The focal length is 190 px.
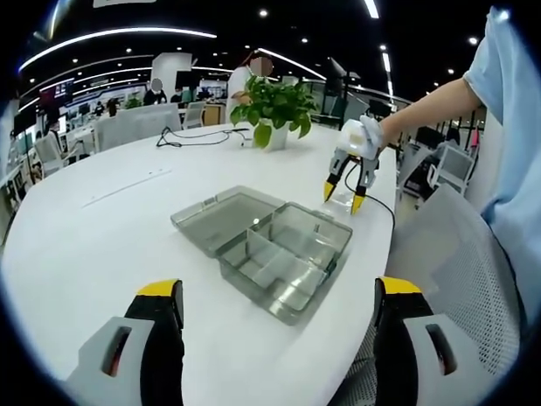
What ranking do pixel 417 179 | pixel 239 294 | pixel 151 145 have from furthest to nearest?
1. pixel 417 179
2. pixel 151 145
3. pixel 239 294

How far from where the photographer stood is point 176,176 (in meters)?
0.446

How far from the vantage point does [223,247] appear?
20.9 centimetres

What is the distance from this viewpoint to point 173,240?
259mm

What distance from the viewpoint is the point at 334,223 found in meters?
0.265

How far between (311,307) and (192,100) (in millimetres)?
3959

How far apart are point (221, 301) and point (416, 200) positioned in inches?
119.12

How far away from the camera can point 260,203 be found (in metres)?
0.329

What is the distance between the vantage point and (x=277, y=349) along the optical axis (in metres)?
0.143

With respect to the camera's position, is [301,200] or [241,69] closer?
[301,200]

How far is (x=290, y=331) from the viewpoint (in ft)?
0.534

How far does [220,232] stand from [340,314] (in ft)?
0.628

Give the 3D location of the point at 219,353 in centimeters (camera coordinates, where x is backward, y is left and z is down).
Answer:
(-13.2, 5.2, 14.9)

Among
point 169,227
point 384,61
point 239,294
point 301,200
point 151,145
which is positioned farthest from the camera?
point 384,61

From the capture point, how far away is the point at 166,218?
0.299m

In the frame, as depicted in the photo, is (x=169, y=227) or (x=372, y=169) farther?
(x=372, y=169)

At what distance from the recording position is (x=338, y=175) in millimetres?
366

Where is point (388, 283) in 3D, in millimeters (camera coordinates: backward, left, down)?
(-87, -71, 49)

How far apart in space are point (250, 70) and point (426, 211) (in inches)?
63.50

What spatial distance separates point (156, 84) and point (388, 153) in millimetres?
4076

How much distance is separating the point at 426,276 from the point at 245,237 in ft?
0.885

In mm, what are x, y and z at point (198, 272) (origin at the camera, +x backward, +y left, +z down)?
(-217, 94, 91)

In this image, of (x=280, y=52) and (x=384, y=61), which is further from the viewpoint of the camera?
(x=280, y=52)
